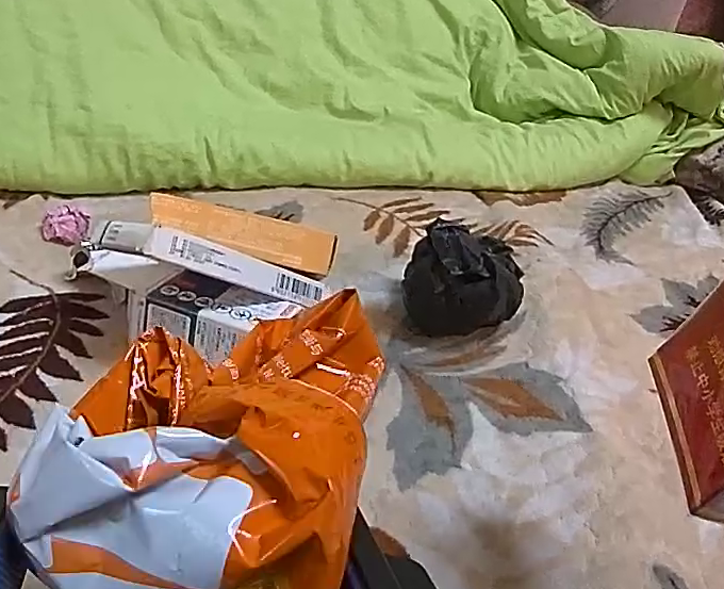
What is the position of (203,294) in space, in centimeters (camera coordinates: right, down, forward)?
(-7.5, 0.0, 30.8)

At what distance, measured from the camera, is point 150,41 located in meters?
0.552

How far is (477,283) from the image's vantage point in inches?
13.37

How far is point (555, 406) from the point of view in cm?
31.9

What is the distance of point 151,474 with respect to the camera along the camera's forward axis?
85 millimetres

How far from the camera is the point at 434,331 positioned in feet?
1.183

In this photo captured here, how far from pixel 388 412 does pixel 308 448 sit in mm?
216

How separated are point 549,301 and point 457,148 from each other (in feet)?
0.809

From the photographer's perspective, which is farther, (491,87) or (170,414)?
(491,87)

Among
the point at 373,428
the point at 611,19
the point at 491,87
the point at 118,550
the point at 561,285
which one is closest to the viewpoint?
the point at 118,550

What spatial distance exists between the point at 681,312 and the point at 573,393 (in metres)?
0.184

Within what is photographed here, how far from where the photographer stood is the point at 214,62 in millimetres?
580

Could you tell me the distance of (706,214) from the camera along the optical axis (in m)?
0.675

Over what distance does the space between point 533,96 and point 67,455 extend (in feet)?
2.311

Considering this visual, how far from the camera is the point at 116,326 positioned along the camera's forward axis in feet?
1.084

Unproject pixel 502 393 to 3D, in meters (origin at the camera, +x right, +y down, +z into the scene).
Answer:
(0.073, 0.048, 0.327)

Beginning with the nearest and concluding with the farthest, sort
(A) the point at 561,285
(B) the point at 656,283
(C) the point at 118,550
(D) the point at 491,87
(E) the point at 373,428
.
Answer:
(C) the point at 118,550 → (E) the point at 373,428 → (A) the point at 561,285 → (B) the point at 656,283 → (D) the point at 491,87

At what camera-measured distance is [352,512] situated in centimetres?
9.2

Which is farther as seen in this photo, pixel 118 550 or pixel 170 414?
pixel 170 414

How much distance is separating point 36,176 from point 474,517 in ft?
1.375

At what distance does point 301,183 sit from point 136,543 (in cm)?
48.6

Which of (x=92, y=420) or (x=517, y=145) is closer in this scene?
(x=92, y=420)

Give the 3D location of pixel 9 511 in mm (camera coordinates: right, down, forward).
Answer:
(-52, 33, 85)
